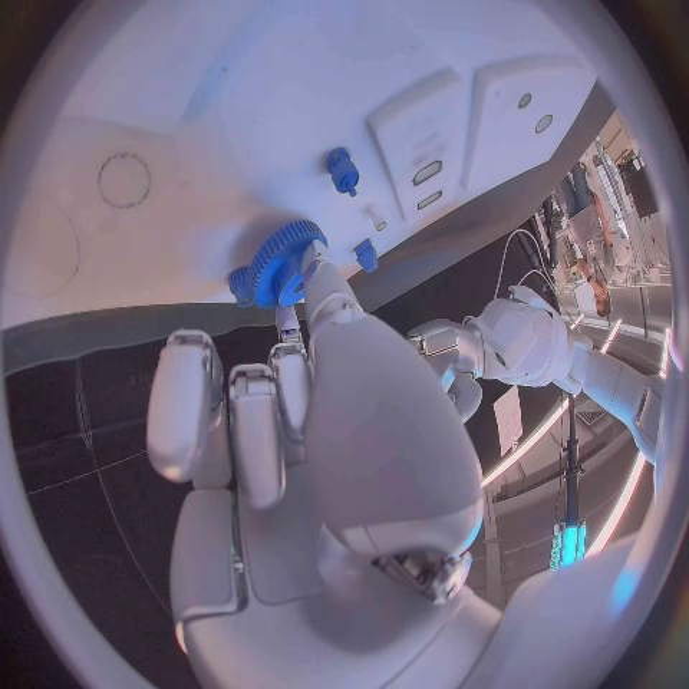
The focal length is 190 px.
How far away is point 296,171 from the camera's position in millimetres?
86

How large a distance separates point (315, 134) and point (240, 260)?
90mm

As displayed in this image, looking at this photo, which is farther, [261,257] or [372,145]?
[261,257]

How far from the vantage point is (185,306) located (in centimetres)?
13.9

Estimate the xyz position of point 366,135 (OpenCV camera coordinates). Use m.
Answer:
(0.016, -0.089, 0.080)

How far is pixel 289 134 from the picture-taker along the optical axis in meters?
0.066

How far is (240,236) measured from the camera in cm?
10.9

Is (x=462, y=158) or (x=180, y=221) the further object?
(x=462, y=158)

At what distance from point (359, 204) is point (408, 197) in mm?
40

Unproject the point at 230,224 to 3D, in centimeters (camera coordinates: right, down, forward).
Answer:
(-6.3, -5.6, 9.6)

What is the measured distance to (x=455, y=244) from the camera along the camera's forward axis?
0.336 meters

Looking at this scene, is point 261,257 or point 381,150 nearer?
point 381,150

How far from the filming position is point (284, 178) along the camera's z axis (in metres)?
0.087

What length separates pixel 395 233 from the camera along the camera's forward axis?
20.1 centimetres

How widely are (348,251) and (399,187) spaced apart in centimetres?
8.8

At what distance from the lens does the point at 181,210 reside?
0.068m

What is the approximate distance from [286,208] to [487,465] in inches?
53.93
